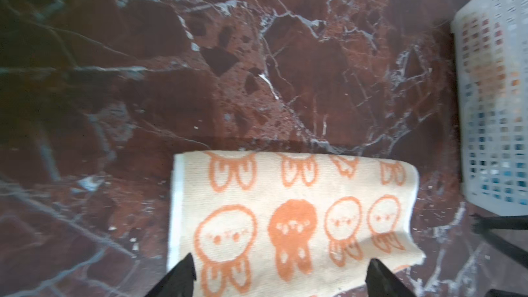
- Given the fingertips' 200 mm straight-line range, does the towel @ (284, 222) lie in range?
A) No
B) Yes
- B
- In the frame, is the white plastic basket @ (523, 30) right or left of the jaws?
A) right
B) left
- A
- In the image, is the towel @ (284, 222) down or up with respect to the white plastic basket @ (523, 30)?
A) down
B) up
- A
